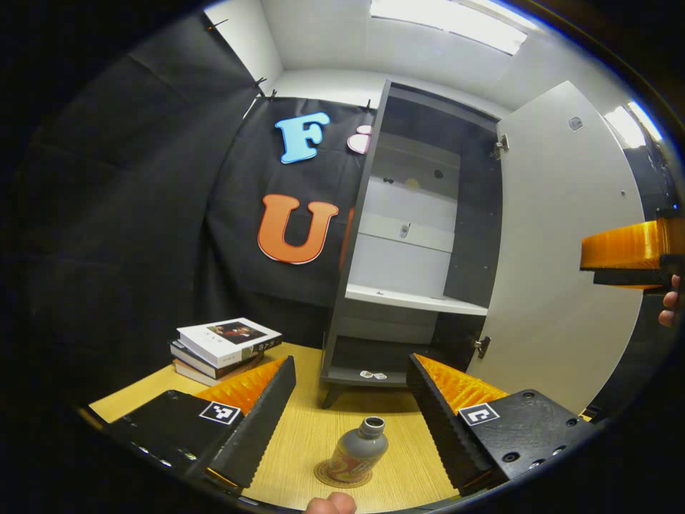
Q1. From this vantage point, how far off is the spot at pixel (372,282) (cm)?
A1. ~66 cm

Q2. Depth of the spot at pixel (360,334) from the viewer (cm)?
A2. ~63 cm

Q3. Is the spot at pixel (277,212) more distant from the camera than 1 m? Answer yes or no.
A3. no

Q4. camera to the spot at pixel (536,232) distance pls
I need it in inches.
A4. ~13 in

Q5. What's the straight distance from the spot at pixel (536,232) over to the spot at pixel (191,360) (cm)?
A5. ~79 cm

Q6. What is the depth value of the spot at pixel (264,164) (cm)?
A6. ~89 cm

